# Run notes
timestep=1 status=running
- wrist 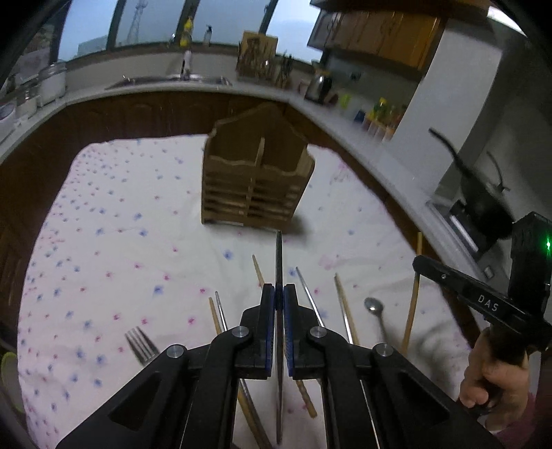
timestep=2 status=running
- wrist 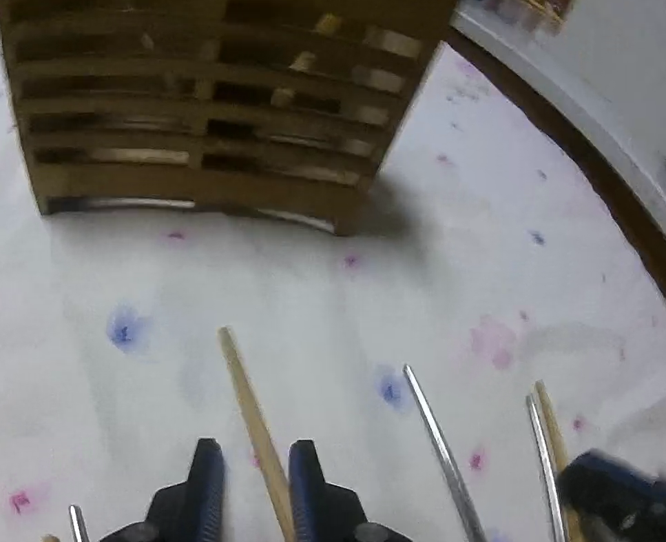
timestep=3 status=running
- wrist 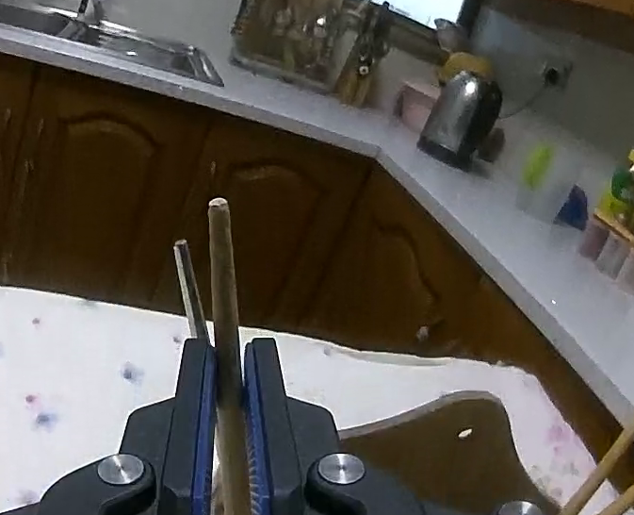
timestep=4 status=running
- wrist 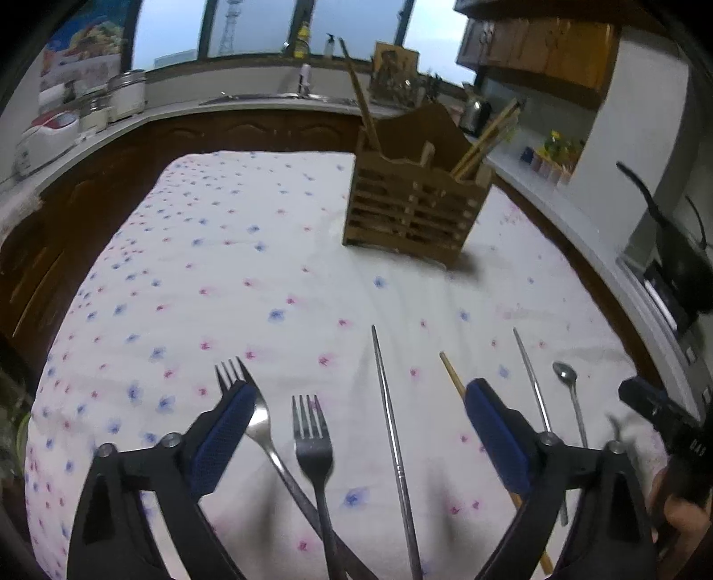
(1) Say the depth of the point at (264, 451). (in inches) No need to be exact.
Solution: 6 inches
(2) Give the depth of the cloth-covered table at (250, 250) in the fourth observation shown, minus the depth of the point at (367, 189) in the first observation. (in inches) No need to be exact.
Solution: -12 inches
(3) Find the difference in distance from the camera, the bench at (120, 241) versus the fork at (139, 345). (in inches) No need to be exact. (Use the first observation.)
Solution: 3 inches
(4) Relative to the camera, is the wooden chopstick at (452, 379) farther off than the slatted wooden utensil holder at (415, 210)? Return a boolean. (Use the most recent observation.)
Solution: False
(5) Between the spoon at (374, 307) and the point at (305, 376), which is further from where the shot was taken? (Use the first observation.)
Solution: The spoon at (374, 307)
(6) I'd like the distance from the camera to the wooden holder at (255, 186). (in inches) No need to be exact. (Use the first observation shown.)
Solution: 11 inches
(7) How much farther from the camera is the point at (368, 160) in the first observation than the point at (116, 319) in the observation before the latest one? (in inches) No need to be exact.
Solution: 10 inches
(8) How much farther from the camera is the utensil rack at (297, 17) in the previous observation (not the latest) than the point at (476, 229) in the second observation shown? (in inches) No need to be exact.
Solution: 46 inches
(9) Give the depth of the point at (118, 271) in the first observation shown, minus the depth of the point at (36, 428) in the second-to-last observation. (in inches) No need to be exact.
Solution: -2 inches
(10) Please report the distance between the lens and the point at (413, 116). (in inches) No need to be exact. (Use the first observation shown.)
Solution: 29 inches
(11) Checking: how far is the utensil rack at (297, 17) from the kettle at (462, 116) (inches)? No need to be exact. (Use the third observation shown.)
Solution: 19 inches
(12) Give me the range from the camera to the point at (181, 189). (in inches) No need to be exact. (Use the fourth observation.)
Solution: 14 inches
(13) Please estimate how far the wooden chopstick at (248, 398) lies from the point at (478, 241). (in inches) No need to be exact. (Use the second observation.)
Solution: 5 inches
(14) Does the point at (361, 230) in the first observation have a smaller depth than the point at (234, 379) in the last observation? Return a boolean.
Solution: False
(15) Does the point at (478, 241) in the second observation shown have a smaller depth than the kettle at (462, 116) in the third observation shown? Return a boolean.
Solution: True
